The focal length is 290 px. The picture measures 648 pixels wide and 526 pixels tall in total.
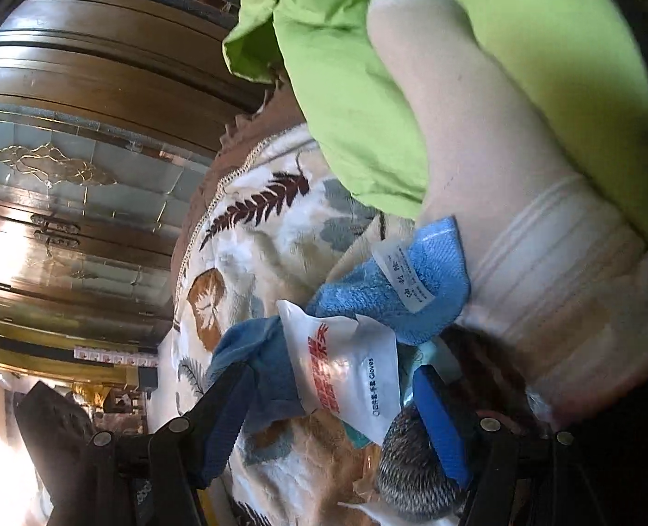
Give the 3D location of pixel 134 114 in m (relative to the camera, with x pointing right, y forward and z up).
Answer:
(-0.560, 0.624, 0.461)

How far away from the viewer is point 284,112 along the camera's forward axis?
290 millimetres

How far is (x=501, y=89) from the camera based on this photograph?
0.236ft

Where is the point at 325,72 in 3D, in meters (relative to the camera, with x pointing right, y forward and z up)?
(0.000, 0.163, 0.131)

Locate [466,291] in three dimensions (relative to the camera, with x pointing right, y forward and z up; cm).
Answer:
(5.4, 9.8, -1.0)

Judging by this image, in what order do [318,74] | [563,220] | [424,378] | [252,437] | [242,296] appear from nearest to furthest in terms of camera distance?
[563,220]
[424,378]
[318,74]
[252,437]
[242,296]

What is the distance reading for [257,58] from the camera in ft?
0.841

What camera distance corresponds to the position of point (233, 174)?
351 millimetres

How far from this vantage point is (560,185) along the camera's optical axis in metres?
0.064

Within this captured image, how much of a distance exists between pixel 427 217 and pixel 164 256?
1.414m

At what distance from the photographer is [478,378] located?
0.383 ft

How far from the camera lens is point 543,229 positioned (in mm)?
69

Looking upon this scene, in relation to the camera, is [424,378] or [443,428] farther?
[424,378]

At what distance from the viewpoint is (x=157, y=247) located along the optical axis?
1193mm

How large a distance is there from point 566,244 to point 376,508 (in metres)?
0.127

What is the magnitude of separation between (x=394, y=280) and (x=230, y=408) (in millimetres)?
80

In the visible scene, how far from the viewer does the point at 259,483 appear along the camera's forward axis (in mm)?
197

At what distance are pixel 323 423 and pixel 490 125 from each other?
199mm

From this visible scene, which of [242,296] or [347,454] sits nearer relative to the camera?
[347,454]

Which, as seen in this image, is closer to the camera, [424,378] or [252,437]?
[424,378]

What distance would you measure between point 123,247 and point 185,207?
427 mm

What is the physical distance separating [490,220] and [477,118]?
0.124 ft

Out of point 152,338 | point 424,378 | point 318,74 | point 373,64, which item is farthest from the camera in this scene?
point 152,338
